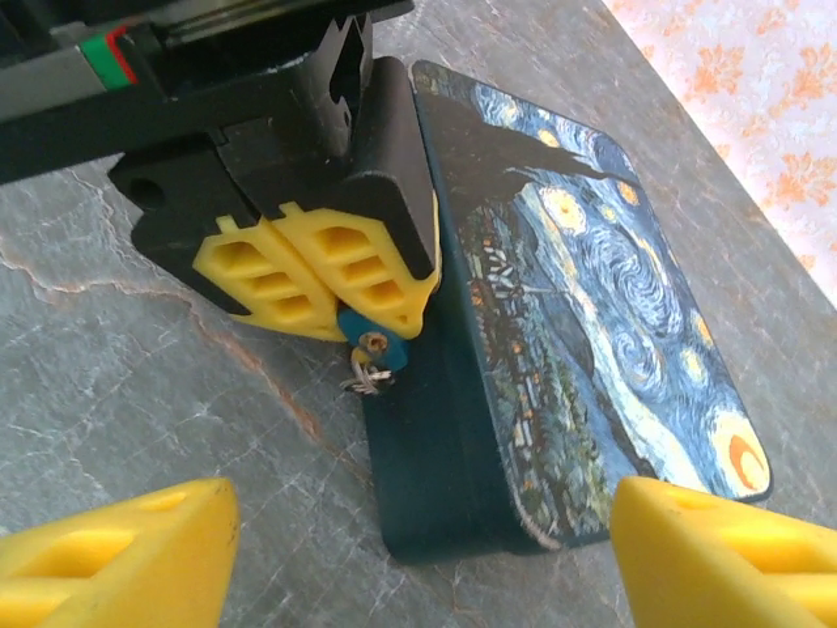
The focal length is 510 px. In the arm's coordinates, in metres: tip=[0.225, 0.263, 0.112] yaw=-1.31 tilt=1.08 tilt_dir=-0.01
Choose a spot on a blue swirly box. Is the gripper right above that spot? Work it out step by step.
Blue swirly box: pixel (565, 373)
Going straight down, the gripper lands at: (290, 559)
Error right in the picture ≈ 0.058 m
Error up in the picture ≈ 0.047 m
Picture right, in the arm's axes = (cos(yaw), sin(yaw)) = (cos(-1.31), sin(-1.31)) = (0.258, -0.966)
Picture up, in the arm's axes = (-sin(yaw), cos(yaw)) = (0.966, 0.258)
Move = error right · picture right + error up · picture up = 0.058 · (0.258, -0.966) + 0.047 · (0.966, 0.258) = (0.060, -0.044) m
New position = tip + move = (0.225, 0.263) + (0.060, -0.044) = (0.285, 0.219) m
Distance to move = √(0.060² + (-0.044)²) = 0.074 m
Lined up (within 0.02 m)? 0.074 ≥ 0.02, so no
